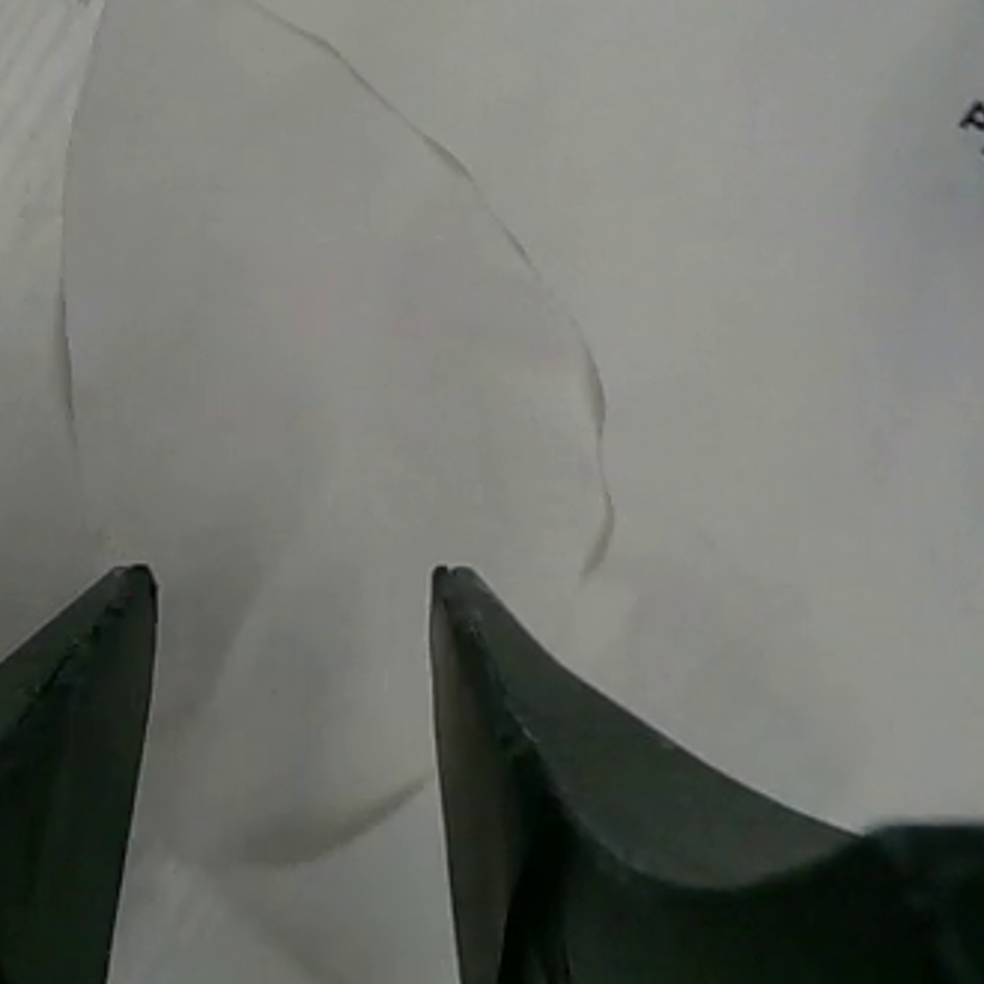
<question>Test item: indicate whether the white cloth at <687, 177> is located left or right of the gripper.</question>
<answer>right</answer>
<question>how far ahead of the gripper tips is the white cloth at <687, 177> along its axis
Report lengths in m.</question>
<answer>0.087</answer>
